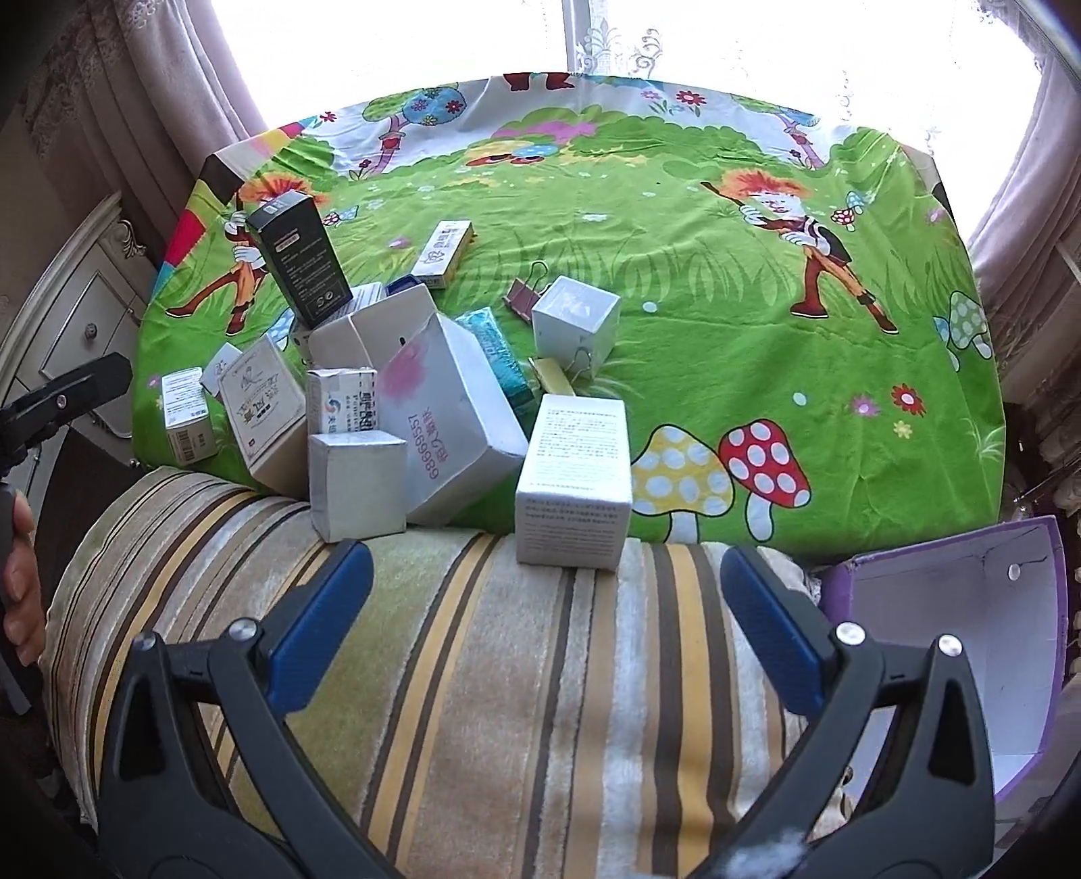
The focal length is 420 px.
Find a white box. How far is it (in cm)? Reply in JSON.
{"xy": [575, 481], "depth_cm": 15.0}
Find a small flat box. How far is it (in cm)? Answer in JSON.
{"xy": [443, 254], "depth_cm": 30.5}
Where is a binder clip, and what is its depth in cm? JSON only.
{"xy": [526, 291], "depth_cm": 27.5}
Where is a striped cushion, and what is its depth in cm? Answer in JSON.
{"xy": [472, 676], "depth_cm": 11.0}
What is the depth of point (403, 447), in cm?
17.8
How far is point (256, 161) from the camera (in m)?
0.372
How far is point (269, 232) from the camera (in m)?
0.176
